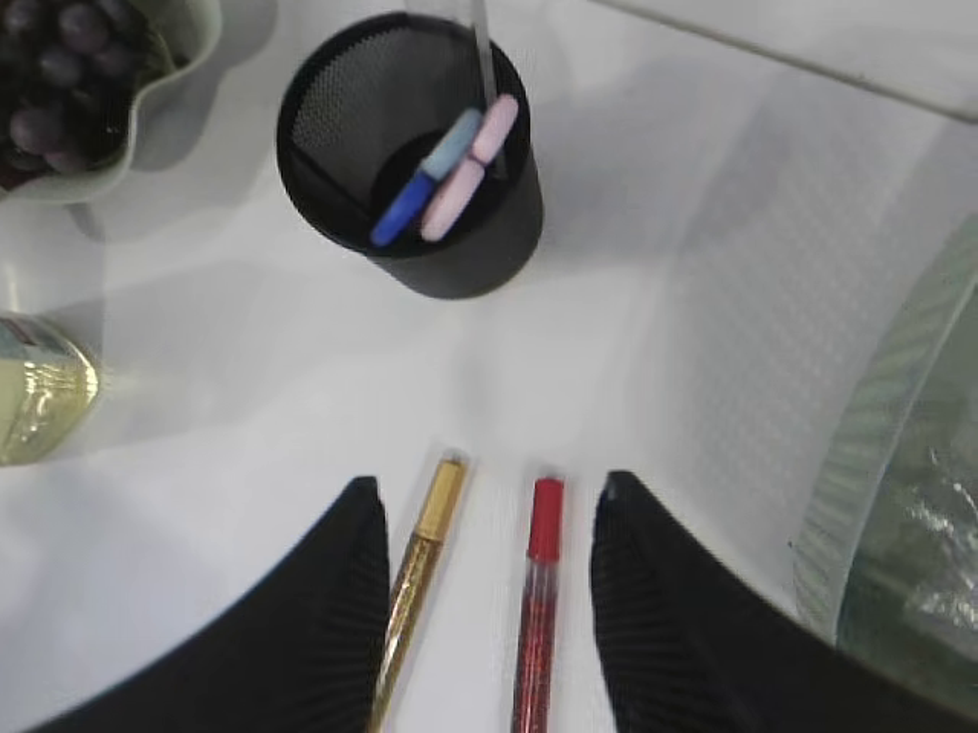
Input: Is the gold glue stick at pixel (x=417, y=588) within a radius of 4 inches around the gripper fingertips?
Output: no
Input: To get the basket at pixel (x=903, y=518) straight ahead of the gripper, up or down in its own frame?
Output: down
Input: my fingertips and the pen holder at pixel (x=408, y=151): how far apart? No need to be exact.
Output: 23 centimeters
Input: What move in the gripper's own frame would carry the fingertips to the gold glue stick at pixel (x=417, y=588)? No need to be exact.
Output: 3 centimeters to the left; 15 centimeters down; 14 centimeters forward
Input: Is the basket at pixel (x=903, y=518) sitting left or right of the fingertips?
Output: right
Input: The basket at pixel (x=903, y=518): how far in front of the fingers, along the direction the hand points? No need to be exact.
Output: 13 centimeters
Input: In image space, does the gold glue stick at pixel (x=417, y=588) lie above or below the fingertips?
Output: below
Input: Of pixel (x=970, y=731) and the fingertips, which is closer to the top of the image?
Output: the fingertips
